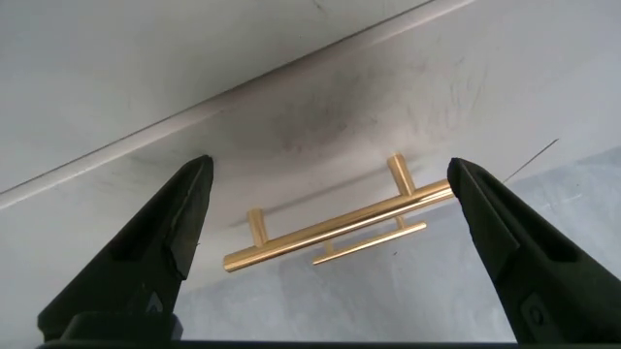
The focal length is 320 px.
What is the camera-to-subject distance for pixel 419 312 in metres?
0.574

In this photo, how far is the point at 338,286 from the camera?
2.055 ft

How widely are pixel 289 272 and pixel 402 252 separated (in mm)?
232

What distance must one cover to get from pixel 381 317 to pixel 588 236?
0.377 metres

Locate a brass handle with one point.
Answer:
[339, 222]

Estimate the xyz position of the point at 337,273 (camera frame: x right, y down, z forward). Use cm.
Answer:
(5.7, 20.1, 63.1)

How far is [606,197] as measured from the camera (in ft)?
1.750

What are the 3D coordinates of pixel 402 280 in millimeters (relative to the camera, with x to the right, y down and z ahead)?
(177, 203, 594)

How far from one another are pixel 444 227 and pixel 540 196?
0.173 meters

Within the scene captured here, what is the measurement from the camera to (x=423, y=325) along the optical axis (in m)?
0.569

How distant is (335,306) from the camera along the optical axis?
2.034 feet

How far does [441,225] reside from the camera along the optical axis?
59.4 cm

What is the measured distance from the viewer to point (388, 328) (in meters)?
0.583

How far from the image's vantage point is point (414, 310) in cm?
57.7

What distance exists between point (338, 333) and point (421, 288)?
0.598 ft
